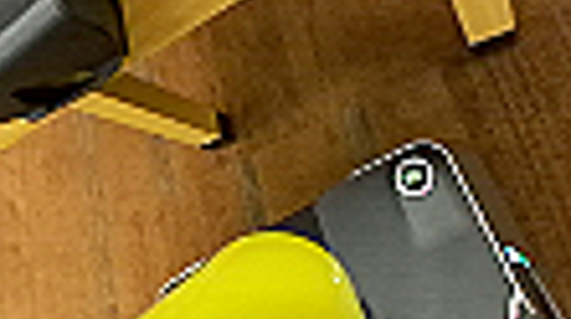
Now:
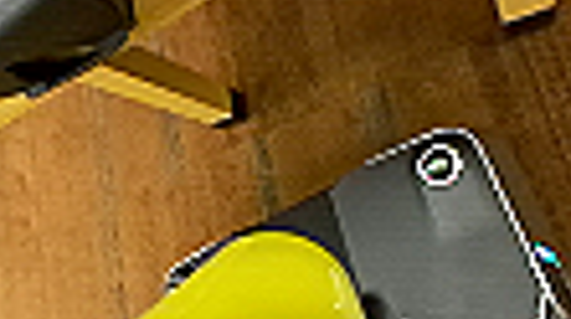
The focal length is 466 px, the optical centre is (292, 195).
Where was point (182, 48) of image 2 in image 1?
[170, 74]
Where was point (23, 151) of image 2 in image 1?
[13, 179]
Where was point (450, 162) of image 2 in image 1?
[423, 173]
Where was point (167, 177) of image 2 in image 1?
[157, 199]
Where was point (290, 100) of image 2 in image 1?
[275, 121]
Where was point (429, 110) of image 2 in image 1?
[406, 128]
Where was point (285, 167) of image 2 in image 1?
[272, 185]
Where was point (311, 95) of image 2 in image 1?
[294, 116]
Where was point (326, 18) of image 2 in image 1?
[307, 43]
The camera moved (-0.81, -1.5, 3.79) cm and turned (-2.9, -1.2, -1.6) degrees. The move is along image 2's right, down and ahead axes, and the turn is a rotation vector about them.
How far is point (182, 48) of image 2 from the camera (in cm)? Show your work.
In image 1: (170, 74)
Lens distortion: small
Corrected for the turn = (170, 74) rotated by (2.9, 1.2, 1.6) degrees = (182, 46)
Disparity in y = 46 - 48 = -2 px, too small to triangulate
Depth by eye ≈ 135.9 cm
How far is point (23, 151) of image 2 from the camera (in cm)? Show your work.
In image 1: (13, 179)
Lens distortion: small
Corrected for the turn = (13, 179) rotated by (2.9, 1.2, 1.6) degrees = (26, 148)
Disparity in x = 26 - 23 = 3 px, too small to triangulate
Depth by eye ≈ 184.4 cm
